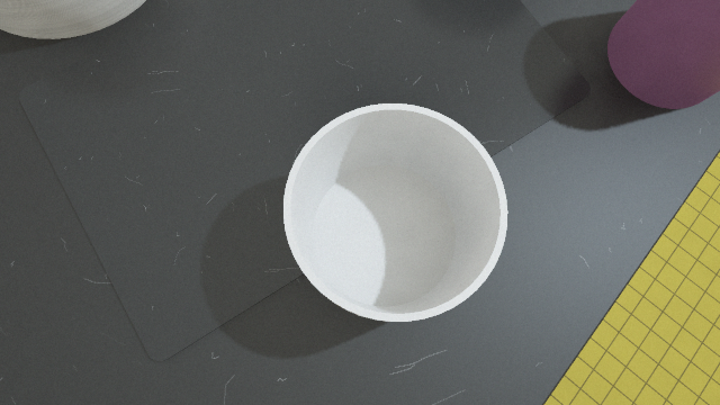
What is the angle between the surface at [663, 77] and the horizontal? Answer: ~90 deg
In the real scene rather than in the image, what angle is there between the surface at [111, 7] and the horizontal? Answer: ~80 deg
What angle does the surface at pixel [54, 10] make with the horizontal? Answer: ~84 deg
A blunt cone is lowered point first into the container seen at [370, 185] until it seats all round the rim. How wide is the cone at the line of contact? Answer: ~0.11m
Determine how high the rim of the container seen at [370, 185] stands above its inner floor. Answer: ~0.08m
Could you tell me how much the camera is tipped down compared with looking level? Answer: ~75 deg
